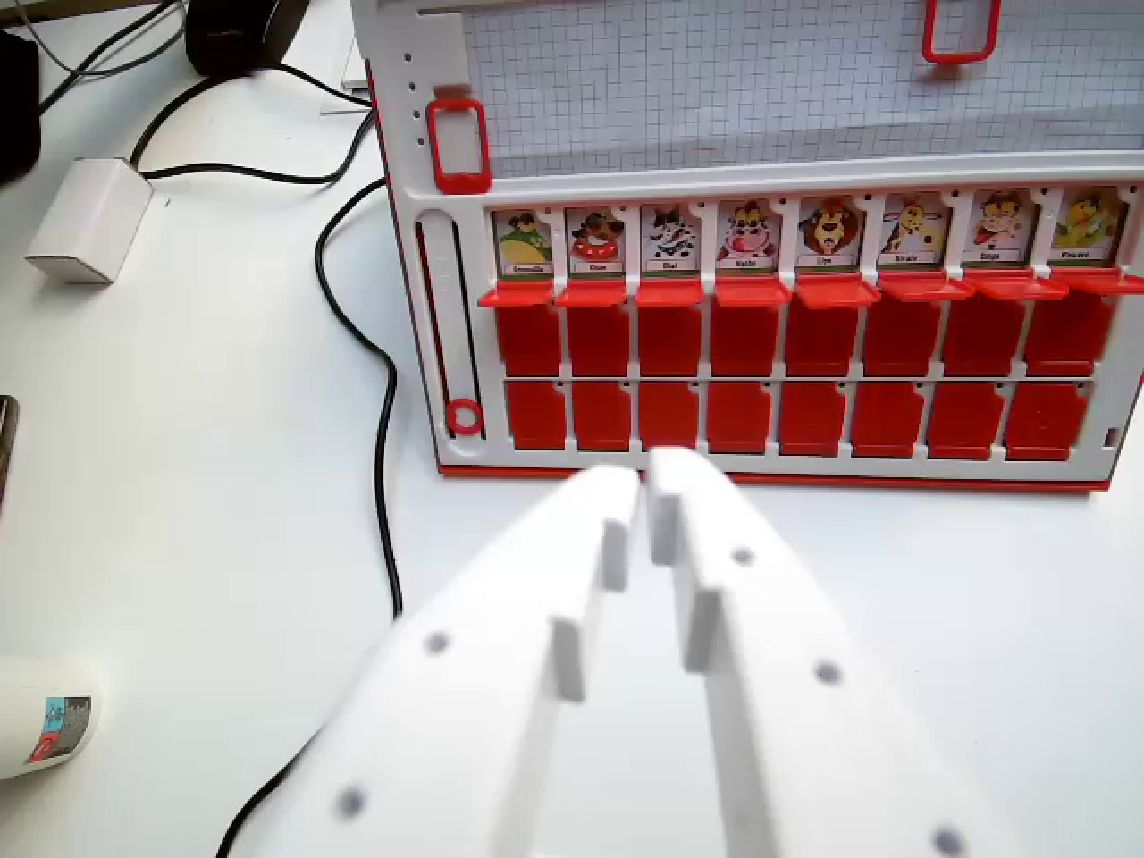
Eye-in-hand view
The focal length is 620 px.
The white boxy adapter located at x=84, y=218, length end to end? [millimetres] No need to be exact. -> 91mm.
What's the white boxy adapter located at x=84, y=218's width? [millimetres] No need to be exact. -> 59mm.
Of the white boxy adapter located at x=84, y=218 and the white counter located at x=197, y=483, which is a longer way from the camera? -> The white boxy adapter.
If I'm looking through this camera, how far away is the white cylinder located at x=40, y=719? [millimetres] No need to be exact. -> 256mm.
